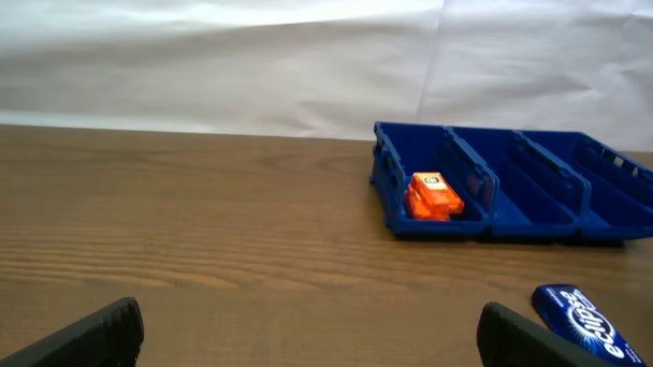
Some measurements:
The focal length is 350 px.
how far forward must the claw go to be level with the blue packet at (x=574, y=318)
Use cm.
Close to 14.6 cm.

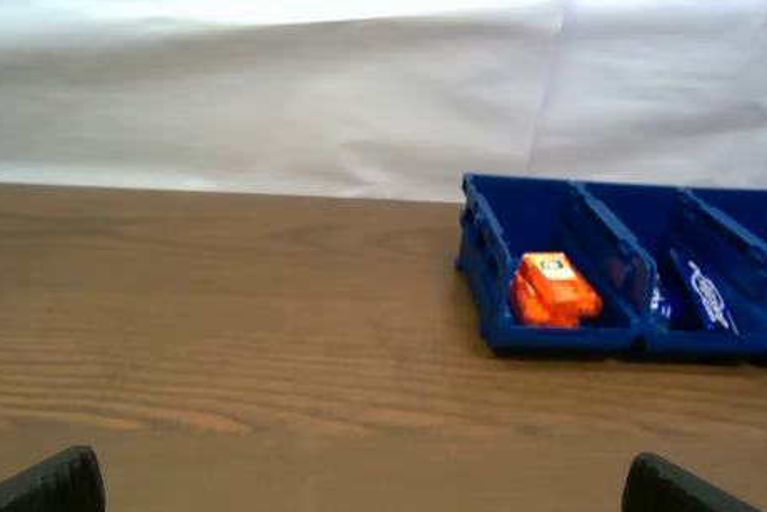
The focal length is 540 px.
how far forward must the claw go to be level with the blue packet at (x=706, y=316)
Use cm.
Close to 28.1 cm.

